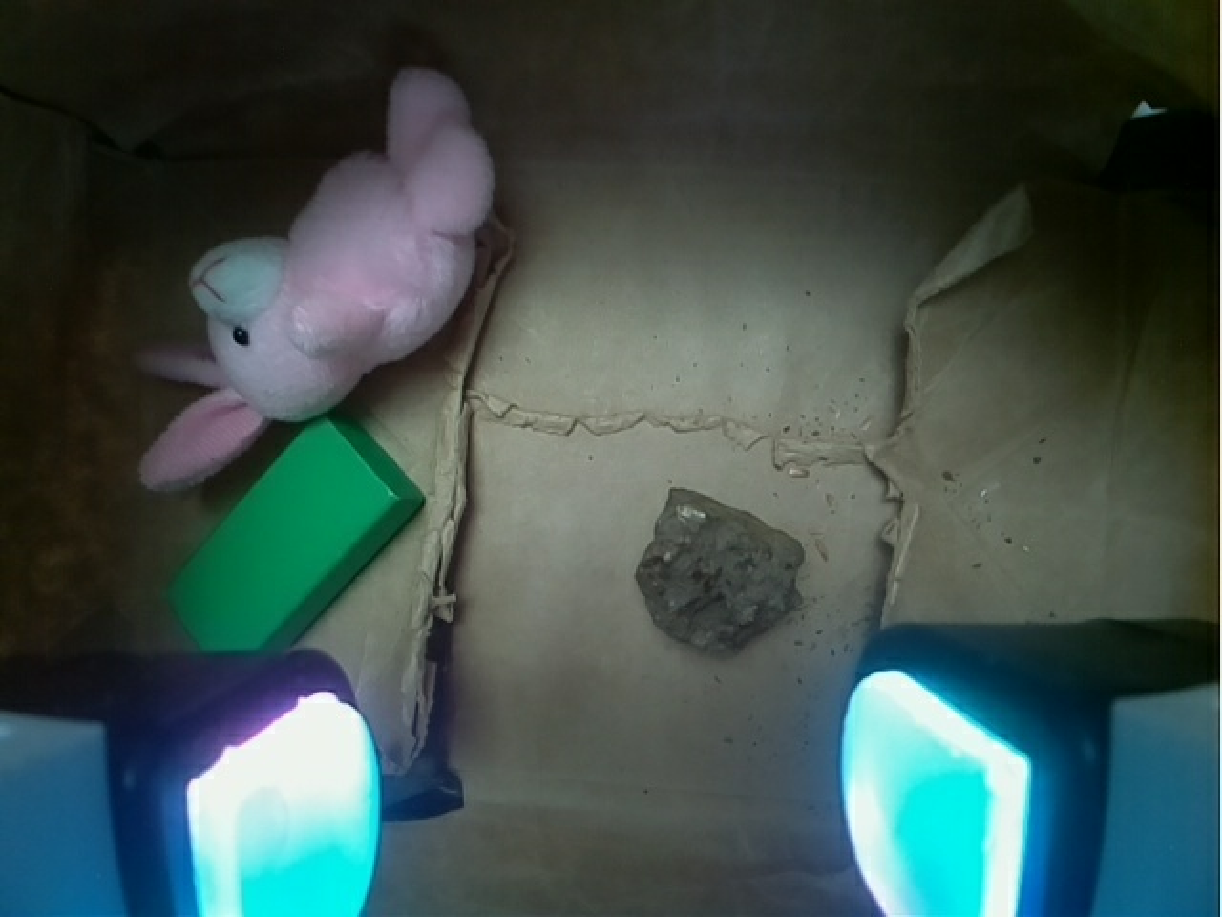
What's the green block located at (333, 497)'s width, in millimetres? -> 31 mm.
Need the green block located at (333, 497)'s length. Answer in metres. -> 0.066 m.
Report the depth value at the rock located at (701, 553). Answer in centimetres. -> 14.5 cm.
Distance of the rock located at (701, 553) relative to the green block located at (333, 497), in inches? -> 3.4 in.
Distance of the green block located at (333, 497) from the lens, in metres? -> 0.144 m.
